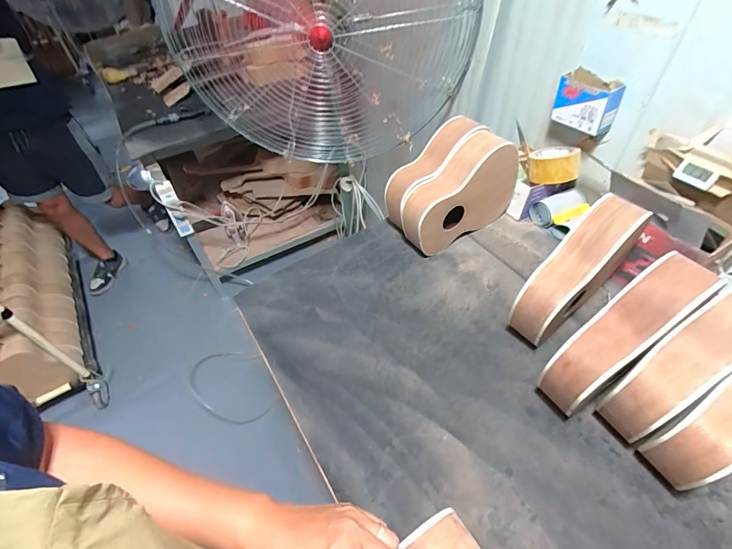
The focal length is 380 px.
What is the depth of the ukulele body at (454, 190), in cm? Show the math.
Edges: (410, 242), (515, 147)
Physical size ≈ 30.3 cm
Size in pixels = √((515 − 410)² + (242 − 147)²) = 142 px
Depth = focal length × physical size / size in pixels = 380 × 30.3 / 142 = 81.1 cm
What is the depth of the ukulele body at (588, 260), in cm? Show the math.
Edges: (633, 204), (519, 334)
Physical size ≈ 29.2 cm
Size in pixels = √((633 − 519)² + (334 − 204)²) = 173 px
Depth = focal length × physical size / size in pixels = 380 × 29.2 / 173 = 64.1 cm
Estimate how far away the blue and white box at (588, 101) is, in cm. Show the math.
Edges: (556, 90), (617, 113)
Physical size ≈ 13.1 cm
Size in pixels = √((617 − 556)² + (113 − 90)²) = 65 px
Depth = focal length × physical size / size in pixels = 380 × 13.1 / 65 = 76.6 cm
